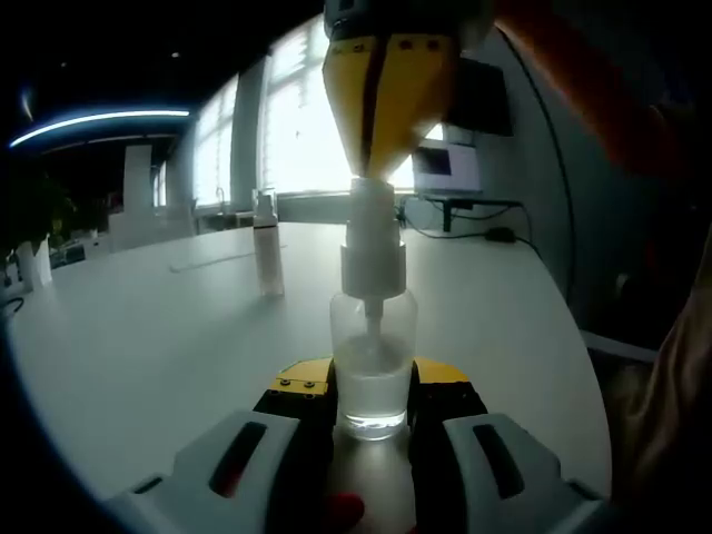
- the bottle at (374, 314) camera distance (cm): 7.6
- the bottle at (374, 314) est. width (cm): 3.1
